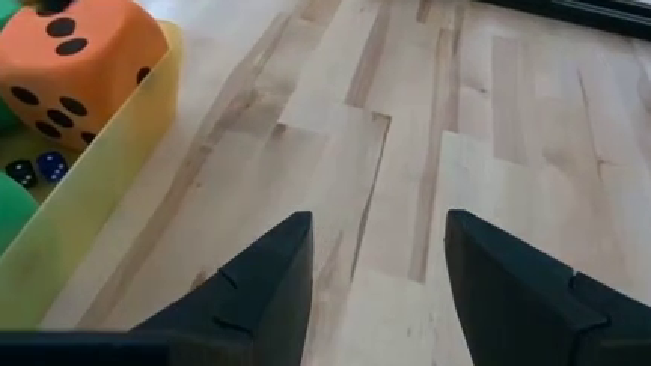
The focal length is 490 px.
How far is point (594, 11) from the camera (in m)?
0.600
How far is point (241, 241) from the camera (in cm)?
30.3
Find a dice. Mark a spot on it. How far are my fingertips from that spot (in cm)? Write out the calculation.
Where the fingertips would meet: pixel (384, 228), depth ≈ 11.0 cm
Dice: pixel (74, 56), depth ≈ 27.9 cm
Forward = object depth - fingertip depth = 27.9 - 11.0 = 16.9 cm
Right of the fingertips ≈ -16.2 cm
Down from the fingertips ≈ -6.9 cm
Distance = √(forward² + right² + down²) = √(16.9² + (-16.2)² + (-6.9)²) = 24.4 cm
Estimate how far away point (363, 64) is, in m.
0.474
